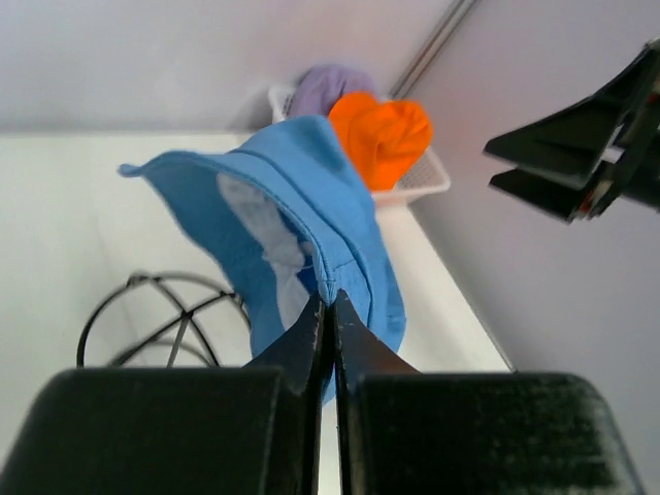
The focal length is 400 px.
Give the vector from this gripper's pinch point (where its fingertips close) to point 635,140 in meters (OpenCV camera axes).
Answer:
(0.211, -0.091, 0.124)

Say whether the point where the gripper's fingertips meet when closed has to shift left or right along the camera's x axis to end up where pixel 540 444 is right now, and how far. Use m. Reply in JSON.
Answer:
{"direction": "right", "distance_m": 0.018}

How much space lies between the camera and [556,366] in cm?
78.9

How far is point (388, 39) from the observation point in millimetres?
782

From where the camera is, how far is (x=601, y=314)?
710 mm

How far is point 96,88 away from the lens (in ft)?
1.887

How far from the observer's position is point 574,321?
0.748m

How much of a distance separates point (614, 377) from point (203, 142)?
2.802ft

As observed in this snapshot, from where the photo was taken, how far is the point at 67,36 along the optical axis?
50.3 centimetres

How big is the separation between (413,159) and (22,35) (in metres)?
0.597

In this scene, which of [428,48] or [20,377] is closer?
[20,377]

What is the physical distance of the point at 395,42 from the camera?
797mm

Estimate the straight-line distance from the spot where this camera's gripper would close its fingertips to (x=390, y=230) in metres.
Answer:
0.693

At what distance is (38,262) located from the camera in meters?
0.493

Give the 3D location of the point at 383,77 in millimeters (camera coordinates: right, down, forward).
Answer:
(111, -368, 870)

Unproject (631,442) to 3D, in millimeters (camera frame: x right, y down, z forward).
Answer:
(541, 353, 713)

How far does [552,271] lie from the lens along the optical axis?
2.500ft

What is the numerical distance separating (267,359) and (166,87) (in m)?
0.657

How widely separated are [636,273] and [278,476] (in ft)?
2.636

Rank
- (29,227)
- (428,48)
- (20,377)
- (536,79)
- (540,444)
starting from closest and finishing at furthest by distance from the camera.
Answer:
1. (540,444)
2. (20,377)
3. (29,227)
4. (536,79)
5. (428,48)

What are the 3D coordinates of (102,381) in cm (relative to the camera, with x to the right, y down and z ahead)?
(-2.0, 1.2, 3.4)

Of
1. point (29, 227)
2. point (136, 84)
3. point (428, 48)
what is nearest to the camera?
point (29, 227)

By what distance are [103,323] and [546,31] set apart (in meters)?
0.829

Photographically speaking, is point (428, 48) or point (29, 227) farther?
point (428, 48)

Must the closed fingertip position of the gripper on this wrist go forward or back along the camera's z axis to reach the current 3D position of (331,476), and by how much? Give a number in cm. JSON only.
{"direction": "back", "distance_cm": 4.1}

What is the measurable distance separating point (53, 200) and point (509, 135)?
1.865 ft

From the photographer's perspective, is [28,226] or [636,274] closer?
[28,226]
